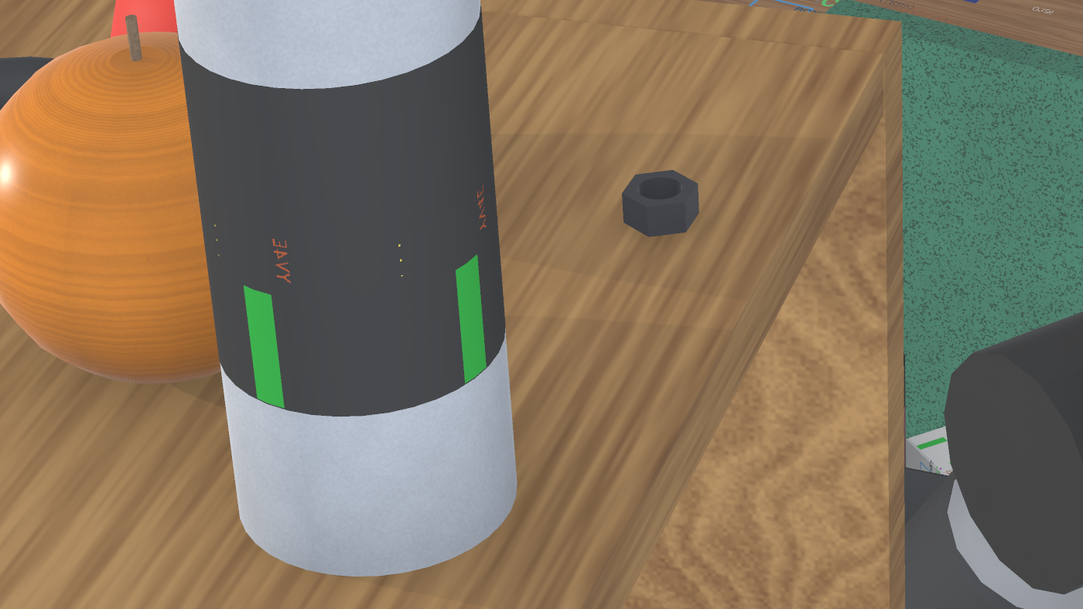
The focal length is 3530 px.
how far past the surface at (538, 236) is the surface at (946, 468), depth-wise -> About 793 mm
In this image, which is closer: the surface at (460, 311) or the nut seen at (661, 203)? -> The surface at (460, 311)
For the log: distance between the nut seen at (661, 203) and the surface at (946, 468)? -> About 822 mm
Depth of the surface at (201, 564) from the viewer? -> About 739 mm
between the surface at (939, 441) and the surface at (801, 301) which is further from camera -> The surface at (939, 441)
